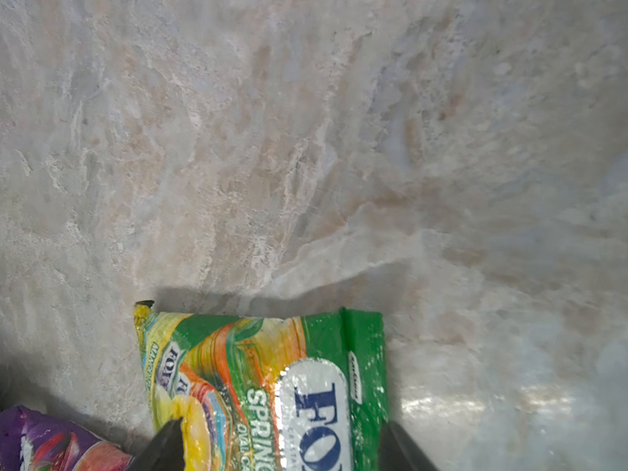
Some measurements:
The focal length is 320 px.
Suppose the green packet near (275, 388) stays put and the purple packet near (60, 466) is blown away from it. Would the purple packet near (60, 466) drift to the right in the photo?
No
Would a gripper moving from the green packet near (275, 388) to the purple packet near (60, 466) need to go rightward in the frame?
No
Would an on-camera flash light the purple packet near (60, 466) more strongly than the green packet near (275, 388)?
No
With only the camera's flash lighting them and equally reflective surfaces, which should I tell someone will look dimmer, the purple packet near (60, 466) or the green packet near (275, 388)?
The purple packet
